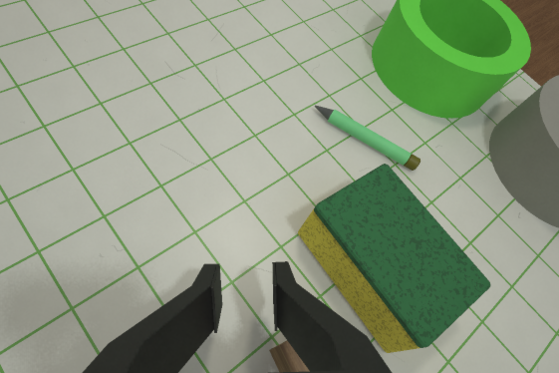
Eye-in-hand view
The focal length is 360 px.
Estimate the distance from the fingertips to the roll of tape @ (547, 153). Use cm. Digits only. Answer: 22.0
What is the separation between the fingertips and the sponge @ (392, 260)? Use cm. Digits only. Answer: 7.5
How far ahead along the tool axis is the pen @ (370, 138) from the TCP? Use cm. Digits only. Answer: 10.8
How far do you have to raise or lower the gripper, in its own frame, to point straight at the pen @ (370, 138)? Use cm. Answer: 5.7 up
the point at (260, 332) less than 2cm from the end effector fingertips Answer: No
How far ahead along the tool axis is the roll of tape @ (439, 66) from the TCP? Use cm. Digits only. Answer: 11.8
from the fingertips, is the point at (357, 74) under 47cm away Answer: Yes
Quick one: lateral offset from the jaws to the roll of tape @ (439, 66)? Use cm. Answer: 13.4 to the right
